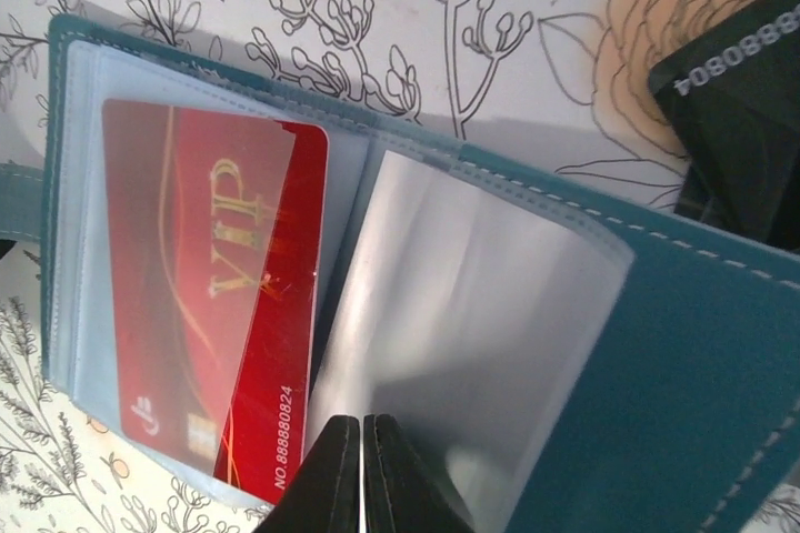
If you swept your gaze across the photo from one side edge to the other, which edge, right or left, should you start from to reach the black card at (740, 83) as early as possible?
right
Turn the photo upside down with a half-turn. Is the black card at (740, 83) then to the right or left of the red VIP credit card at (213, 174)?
left
